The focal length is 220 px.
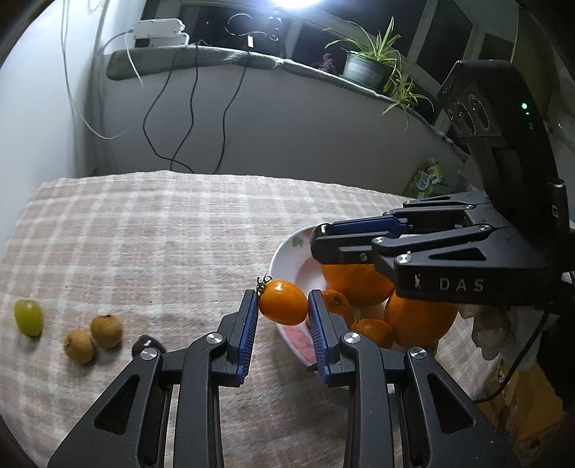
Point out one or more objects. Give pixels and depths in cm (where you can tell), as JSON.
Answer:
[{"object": "white flowered bowl", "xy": [284, 252], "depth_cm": 19.3}, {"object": "small orange tomato", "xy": [283, 301], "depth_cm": 11.1}, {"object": "green grape", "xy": [28, 317]}, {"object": "potted plant", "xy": [370, 65], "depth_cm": 49.1}, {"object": "pink checked cloth", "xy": [162, 234], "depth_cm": 20.6}]

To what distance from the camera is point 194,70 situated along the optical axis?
360mm

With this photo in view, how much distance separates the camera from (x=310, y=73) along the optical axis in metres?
0.453

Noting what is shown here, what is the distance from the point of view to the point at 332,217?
308 mm

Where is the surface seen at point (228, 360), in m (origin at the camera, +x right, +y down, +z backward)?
(-0.021, 0.045, -0.072)

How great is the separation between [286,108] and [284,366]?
0.571 metres

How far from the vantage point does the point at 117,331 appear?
11.6cm

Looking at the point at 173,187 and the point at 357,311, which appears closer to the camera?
the point at 357,311

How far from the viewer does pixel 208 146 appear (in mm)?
527

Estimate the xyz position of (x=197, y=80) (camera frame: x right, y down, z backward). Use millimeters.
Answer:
(-196, -362, -380)

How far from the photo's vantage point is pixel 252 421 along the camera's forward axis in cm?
11.1

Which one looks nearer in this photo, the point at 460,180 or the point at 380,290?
the point at 380,290

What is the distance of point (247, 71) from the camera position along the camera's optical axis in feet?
1.335

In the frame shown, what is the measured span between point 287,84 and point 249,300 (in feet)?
1.812

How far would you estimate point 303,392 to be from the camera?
135mm

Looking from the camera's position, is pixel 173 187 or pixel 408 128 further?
pixel 408 128

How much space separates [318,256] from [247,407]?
117mm

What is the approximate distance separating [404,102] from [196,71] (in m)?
0.532
